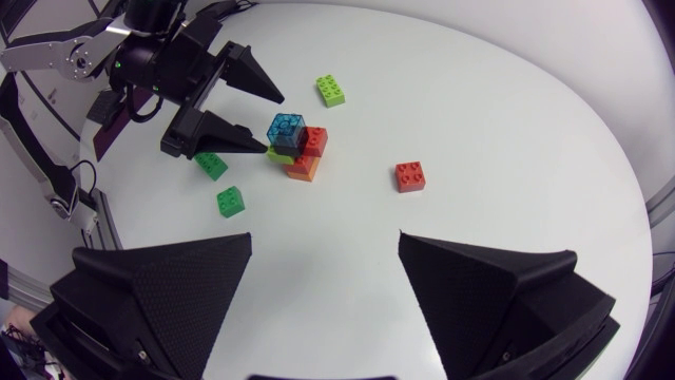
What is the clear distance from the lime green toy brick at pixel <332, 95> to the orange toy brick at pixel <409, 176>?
about 0.154 m
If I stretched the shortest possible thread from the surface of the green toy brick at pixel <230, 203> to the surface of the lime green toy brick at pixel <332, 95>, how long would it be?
about 0.192 m
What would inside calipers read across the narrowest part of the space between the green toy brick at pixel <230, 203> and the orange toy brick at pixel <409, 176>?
about 0.199 m
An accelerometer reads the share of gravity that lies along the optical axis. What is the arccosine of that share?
about 28 degrees
